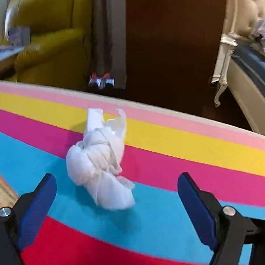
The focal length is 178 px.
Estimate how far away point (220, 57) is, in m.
1.149
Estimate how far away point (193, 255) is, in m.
0.106
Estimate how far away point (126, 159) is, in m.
0.182
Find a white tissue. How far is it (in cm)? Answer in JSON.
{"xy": [101, 165], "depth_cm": 13.3}
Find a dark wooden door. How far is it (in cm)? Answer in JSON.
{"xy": [172, 12], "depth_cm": 35.8}
